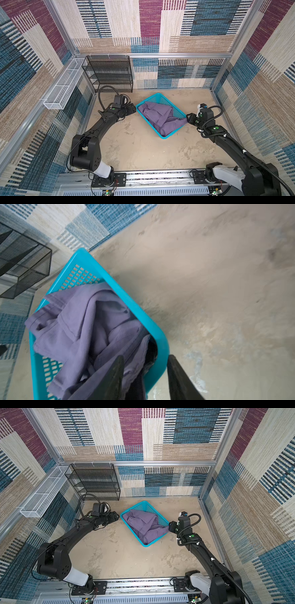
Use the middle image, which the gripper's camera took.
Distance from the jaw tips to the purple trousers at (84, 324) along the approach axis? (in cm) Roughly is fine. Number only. 10
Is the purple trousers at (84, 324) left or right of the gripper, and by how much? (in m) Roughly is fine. left by 0.11
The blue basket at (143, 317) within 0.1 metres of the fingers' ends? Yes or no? yes
